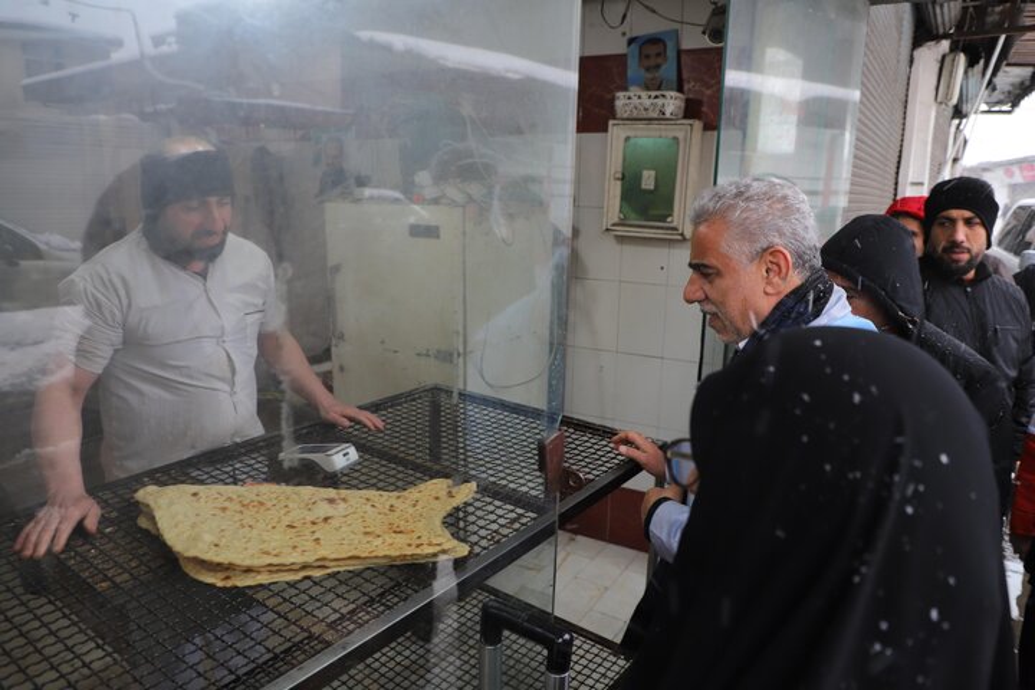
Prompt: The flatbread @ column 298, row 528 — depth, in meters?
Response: 1.320 m

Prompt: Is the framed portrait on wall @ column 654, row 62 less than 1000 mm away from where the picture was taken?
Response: no

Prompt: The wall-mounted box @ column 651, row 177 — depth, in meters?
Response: 2.847 m

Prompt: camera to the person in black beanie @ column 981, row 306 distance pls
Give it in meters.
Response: 2.295 m

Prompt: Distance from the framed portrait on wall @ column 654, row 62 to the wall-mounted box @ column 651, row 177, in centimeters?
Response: 37.4 cm

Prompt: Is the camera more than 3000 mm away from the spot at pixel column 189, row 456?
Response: no

